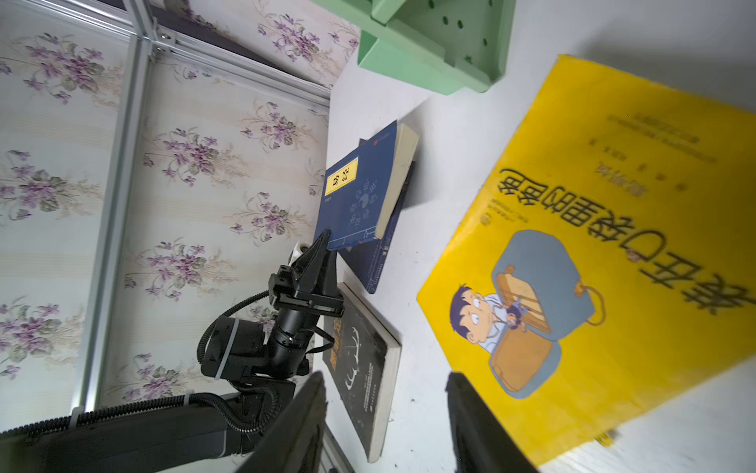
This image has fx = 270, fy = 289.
To reach the dark book near (360,360) starting at the yellow book near (586,298), which would be the wrong way to move in the image, left or right?
Answer:
right
Would a right-to-left scan of this photo reach the dark book near (360,360) before the yellow book near (586,298)?
Answer:
no
Scrolling through this picture from its upper end, which of the yellow book near (586,298) or the shelved navy book near (366,179) do you come across first?
Answer:
the shelved navy book
